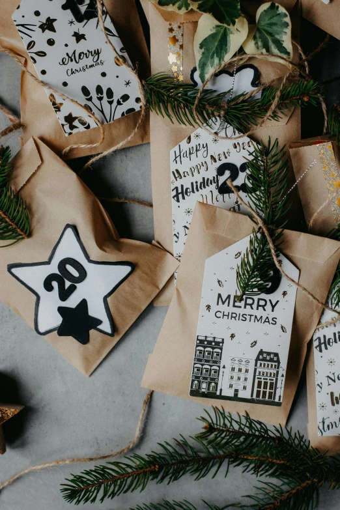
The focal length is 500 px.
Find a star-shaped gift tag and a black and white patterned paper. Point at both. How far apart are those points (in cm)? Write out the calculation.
Star-shaped gift tag: at (71, 288), depth ≈ 30.9 cm
Black and white patterned paper: at (243, 333), depth ≈ 29.2 cm
Offset in the image plane ≈ 10.7 cm
Depth offset = 30.9 − 29.2 = 1.7 cm
Distance = √(offset in the image plane² + depth offset²) = √(10.7² + 1.7²) = 10.8 cm
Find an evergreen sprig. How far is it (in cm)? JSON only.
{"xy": [214, 104], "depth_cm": 28.4}
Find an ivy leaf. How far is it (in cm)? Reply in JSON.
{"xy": [217, 43], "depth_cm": 26.6}
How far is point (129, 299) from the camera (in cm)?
31.3
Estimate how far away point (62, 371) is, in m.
0.335
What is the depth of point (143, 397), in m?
0.333
